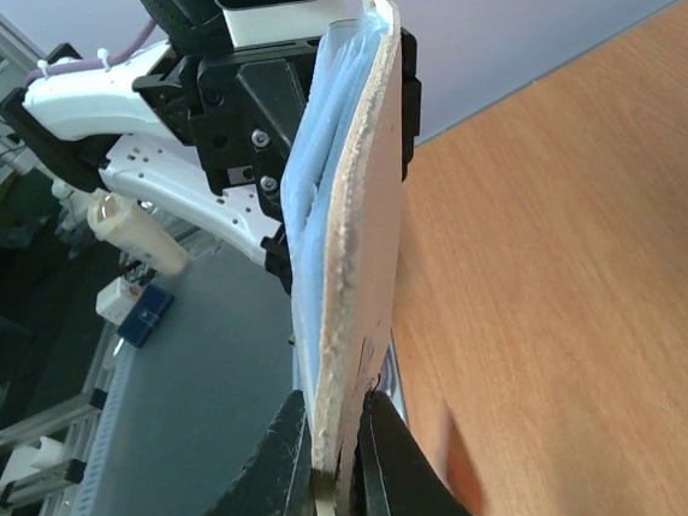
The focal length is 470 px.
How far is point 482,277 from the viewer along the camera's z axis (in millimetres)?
510

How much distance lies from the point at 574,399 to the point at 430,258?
22.8cm

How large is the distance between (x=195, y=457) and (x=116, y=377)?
290 mm

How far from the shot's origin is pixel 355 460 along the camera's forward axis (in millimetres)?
79

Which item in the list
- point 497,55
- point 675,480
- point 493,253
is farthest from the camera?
point 497,55

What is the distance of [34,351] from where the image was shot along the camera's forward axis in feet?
10.421

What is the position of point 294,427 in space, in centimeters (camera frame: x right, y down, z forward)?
(-0.8, 2.7, 7.6)

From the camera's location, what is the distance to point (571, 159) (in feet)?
1.757

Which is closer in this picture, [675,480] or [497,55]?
[675,480]

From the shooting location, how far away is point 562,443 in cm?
37.7

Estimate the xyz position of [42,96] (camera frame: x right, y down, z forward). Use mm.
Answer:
(-263, -141, 401)

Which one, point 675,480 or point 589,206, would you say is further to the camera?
point 589,206

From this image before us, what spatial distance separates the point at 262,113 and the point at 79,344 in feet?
10.484

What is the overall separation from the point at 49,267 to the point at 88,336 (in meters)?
1.486

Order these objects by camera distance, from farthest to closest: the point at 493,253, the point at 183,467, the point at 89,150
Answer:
the point at 183,467
the point at 493,253
the point at 89,150

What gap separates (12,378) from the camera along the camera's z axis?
3115 mm

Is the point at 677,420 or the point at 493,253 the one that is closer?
the point at 677,420

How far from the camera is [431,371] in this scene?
1.571 ft

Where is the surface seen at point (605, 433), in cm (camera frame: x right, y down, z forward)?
(20.0, 13.4, 36.5)

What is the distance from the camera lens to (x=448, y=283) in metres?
0.530

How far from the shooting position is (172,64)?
0.323 meters

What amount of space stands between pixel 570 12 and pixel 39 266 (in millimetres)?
4625

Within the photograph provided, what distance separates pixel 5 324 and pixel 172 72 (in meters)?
3.765
